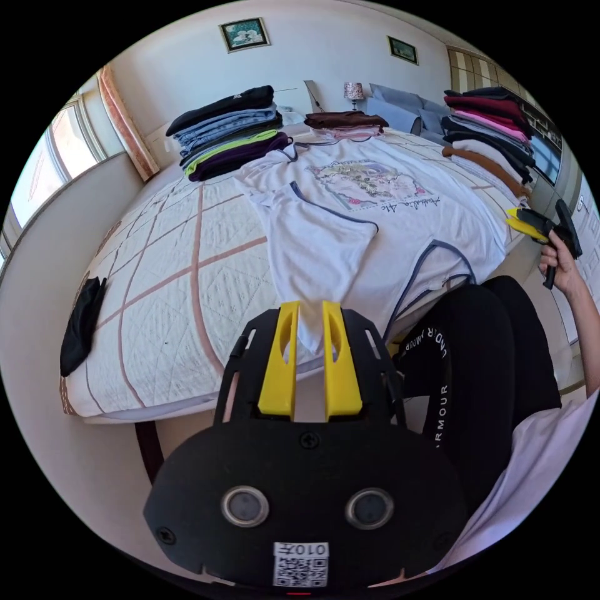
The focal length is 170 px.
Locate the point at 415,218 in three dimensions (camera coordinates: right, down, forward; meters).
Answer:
(0.187, -0.144, 0.232)

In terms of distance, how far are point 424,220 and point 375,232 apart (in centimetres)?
10.9

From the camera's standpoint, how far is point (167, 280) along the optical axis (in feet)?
0.794

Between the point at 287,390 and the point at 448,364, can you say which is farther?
the point at 448,364

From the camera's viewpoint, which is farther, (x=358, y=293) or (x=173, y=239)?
(x=173, y=239)

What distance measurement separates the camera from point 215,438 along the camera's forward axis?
0.145 ft

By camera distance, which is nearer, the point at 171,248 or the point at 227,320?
the point at 227,320

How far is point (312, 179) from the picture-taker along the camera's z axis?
12.96 inches

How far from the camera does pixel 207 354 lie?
203mm

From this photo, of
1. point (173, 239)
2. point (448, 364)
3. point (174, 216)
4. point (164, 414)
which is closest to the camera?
point (448, 364)

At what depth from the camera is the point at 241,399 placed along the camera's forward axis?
2.49 inches

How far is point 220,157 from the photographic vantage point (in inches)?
17.89

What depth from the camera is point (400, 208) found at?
0.796 ft

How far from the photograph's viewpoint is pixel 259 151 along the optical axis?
1.557 feet

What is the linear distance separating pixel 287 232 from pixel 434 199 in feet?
1.011

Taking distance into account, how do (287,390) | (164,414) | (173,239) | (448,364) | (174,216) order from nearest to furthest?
(287,390), (448,364), (164,414), (173,239), (174,216)

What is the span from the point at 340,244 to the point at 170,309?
262 mm

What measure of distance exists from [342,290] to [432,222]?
215 millimetres

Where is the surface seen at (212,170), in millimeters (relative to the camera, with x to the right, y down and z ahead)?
(-335, -497, 479)

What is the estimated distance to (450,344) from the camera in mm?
207

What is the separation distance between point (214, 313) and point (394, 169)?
0.508 meters

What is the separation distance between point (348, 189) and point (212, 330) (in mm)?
336

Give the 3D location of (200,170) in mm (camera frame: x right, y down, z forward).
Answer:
(-379, -501, 467)
